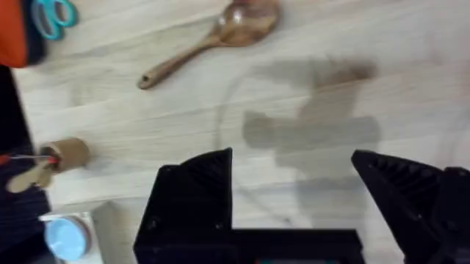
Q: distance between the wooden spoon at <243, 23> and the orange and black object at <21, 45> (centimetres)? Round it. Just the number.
39
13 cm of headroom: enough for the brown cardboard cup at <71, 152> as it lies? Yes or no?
yes
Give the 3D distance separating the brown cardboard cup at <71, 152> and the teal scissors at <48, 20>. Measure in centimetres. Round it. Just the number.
24
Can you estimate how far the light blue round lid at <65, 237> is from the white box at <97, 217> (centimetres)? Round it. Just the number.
6
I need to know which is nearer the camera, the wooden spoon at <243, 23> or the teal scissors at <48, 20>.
wooden spoon
